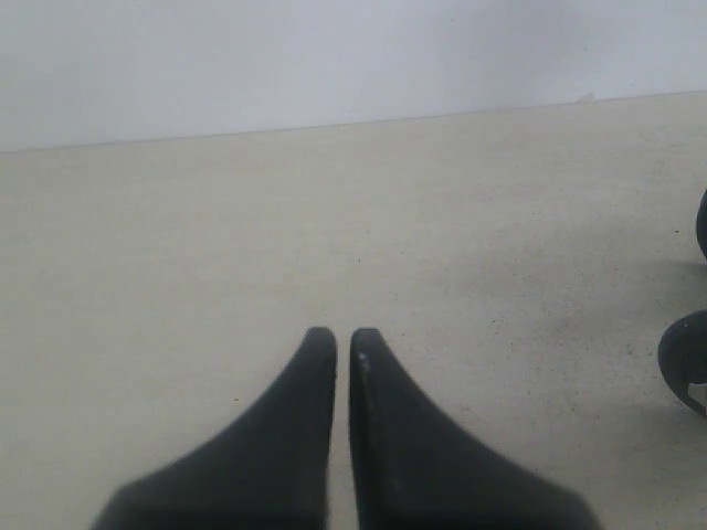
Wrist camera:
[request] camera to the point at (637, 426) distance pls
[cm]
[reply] 28.2 cm
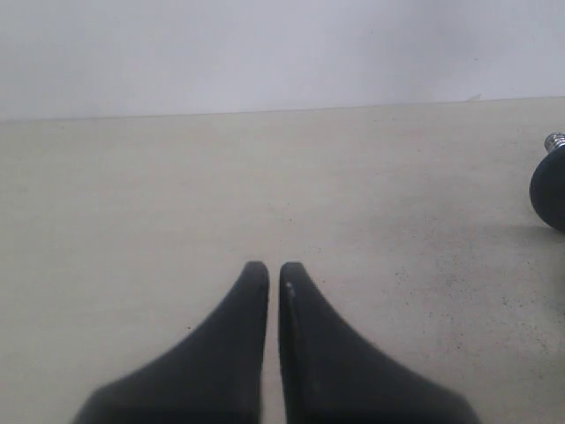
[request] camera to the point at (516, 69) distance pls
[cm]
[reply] 66.2 cm
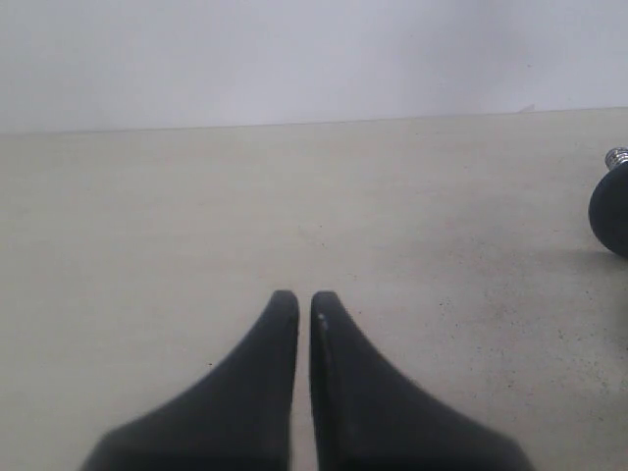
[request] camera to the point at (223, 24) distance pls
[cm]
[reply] 59.7 cm
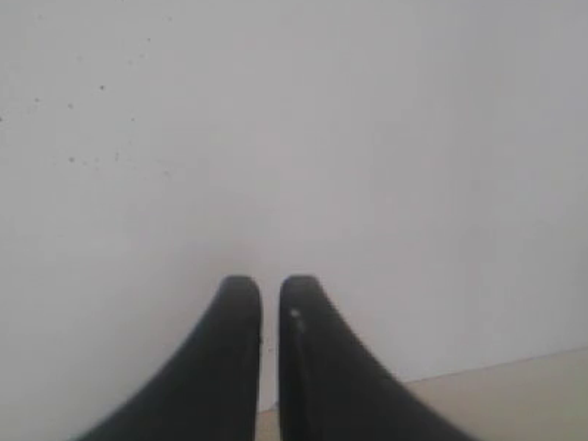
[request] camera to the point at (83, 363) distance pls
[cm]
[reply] 70.5 cm
